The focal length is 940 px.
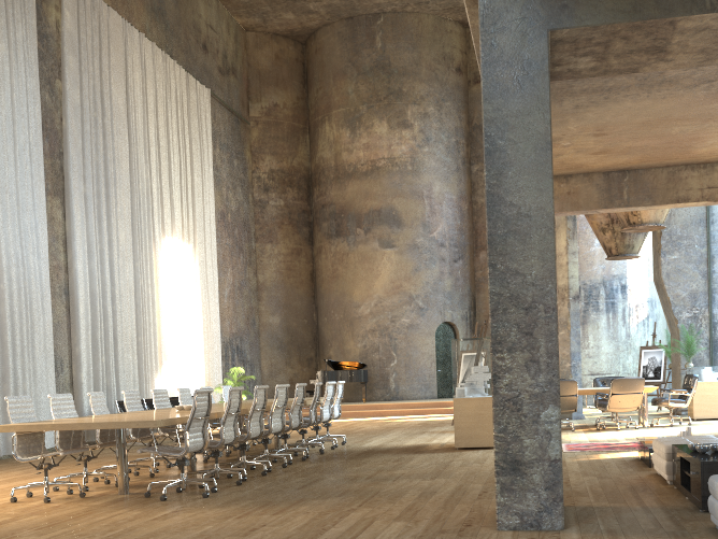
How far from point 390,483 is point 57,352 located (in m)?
9.52

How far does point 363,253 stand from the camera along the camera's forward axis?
28.2 metres

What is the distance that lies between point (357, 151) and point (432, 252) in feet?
12.1

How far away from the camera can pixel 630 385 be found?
15515 mm

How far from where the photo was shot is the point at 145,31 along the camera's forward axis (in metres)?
22.2

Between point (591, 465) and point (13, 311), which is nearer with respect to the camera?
point (591, 465)

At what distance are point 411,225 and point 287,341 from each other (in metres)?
5.18

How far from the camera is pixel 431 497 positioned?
799 cm

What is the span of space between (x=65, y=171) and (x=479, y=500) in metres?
12.4

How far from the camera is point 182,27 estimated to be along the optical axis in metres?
24.5

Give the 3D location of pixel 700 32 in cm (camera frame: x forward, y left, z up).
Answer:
(660, -227, 155)

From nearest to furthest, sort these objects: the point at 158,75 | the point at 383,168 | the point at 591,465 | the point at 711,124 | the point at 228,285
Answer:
the point at 591,465 < the point at 711,124 < the point at 158,75 < the point at 228,285 < the point at 383,168

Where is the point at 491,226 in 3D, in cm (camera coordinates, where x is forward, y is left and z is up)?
(638, -88, 28)

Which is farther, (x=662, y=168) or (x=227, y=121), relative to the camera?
(x=227, y=121)

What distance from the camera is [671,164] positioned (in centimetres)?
1352

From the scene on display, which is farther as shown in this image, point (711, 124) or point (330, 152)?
point (330, 152)

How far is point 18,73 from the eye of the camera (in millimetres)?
16204

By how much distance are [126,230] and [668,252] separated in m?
11.2

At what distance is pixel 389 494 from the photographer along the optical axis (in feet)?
27.3

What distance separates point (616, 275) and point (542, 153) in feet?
70.3

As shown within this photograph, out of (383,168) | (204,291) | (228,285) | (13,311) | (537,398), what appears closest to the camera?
(537,398)

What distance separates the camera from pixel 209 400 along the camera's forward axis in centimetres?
906

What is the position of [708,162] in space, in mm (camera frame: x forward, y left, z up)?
(13551, -4883, 1456)
